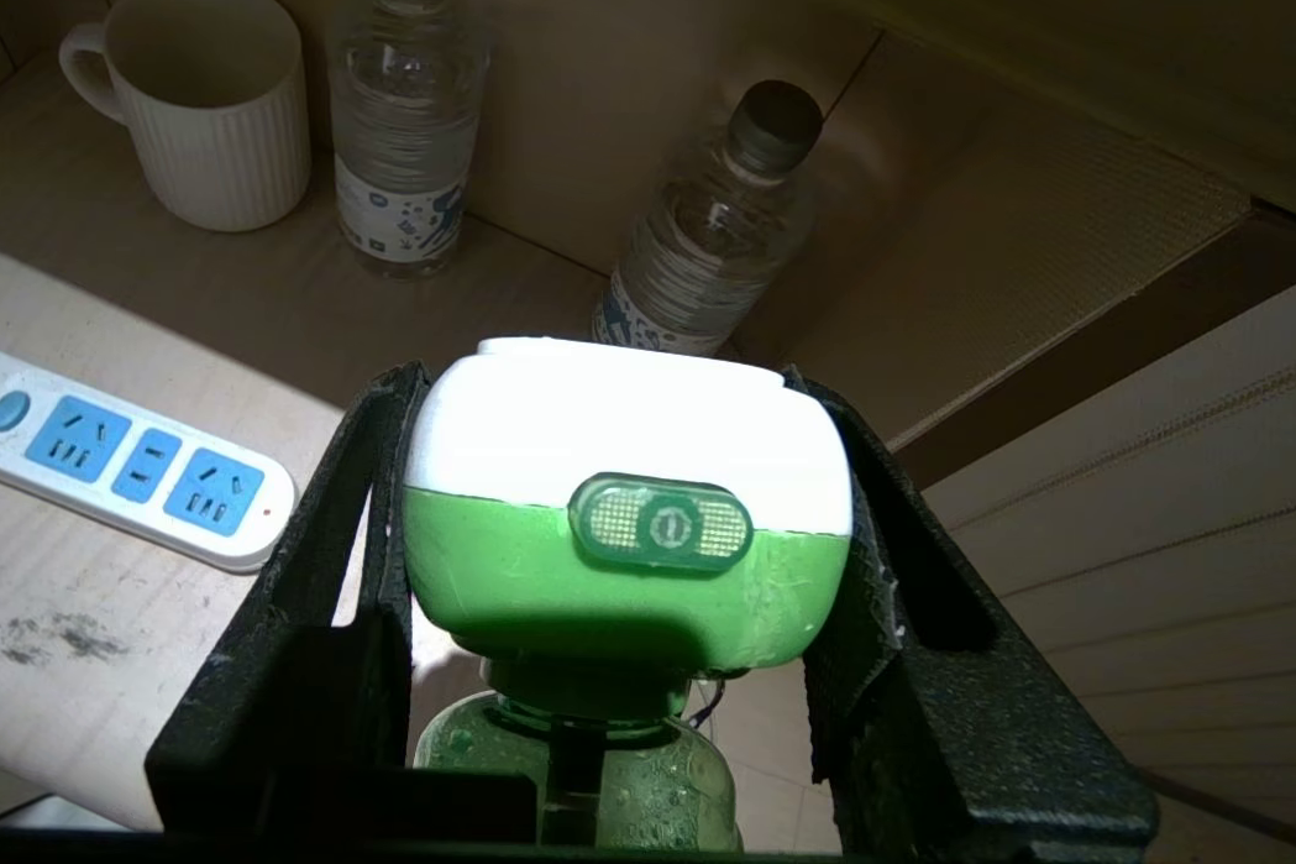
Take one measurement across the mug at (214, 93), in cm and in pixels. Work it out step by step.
Actual size ~ 10.2 cm
Edge pixels: (137, 153), (297, 30)
Size in pixels = sqrt((297 - 137)**2 + (153 - 30)**2) = 202 px
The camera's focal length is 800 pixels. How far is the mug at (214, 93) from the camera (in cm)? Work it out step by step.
Depth = focal length * actual size / size in pixels = 800 * 10.2 / 202 = 40.4 cm
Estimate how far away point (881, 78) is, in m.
0.293
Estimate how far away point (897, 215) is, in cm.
32.6
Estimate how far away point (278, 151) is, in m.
0.408
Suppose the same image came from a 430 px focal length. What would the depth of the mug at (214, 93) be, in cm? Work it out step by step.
Depth = focal length * actual size / size in pixels = 430 * 10.2 / 202 = 21.7 cm
